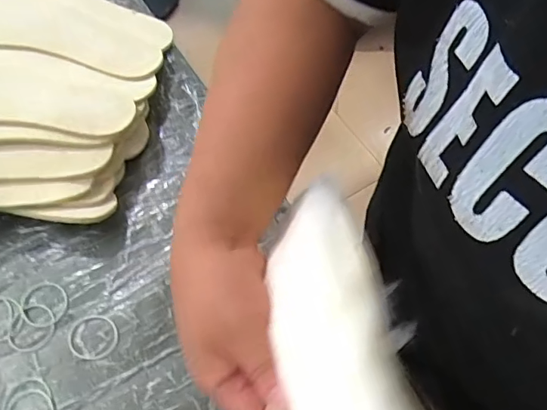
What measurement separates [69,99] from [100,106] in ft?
0.10

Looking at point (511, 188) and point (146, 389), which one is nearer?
point (511, 188)

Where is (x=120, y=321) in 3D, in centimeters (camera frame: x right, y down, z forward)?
(-13.7, 10.4, 44.7)

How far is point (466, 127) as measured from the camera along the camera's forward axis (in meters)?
0.23

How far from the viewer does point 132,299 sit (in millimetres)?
456

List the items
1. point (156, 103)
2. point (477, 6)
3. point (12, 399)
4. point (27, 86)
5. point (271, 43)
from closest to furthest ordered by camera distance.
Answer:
point (477, 6), point (271, 43), point (12, 399), point (27, 86), point (156, 103)

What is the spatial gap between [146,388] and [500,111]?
0.35 m

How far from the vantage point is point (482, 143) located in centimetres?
22.1

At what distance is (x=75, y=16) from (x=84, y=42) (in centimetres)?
4.5

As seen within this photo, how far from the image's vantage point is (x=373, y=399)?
0.674 ft

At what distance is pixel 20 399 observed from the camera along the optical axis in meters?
0.42

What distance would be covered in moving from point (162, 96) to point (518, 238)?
43.3cm

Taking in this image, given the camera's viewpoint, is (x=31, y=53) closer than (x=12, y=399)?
No

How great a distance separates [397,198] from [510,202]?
0.33m

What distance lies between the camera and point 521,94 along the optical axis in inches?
7.99

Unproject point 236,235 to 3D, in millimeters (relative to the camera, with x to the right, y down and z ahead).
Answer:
(-22, 18, 298)

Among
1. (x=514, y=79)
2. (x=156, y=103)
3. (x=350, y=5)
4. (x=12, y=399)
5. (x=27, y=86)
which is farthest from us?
(x=156, y=103)

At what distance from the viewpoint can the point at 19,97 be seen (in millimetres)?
487

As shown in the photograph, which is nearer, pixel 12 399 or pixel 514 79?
pixel 514 79

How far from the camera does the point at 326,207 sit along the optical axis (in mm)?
286

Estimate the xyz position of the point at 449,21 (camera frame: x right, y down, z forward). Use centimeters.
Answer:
(8.7, -9.1, 24.4)

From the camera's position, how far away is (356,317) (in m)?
0.23

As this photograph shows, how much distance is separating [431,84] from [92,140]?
0.34 m
